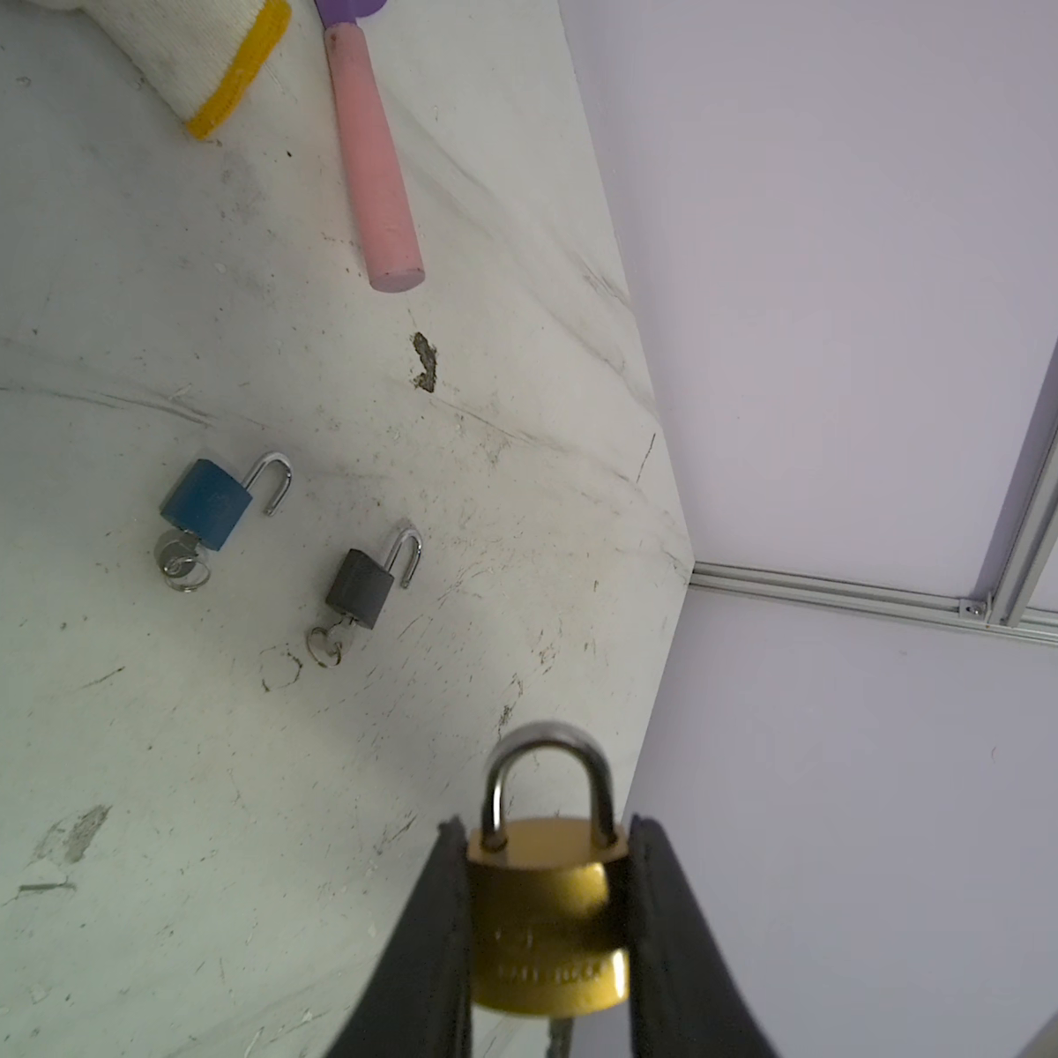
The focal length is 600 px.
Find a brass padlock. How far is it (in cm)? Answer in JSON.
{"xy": [547, 868], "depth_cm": 7.9}
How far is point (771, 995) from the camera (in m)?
0.633
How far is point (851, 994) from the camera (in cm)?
61.3
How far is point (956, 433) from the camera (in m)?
0.592
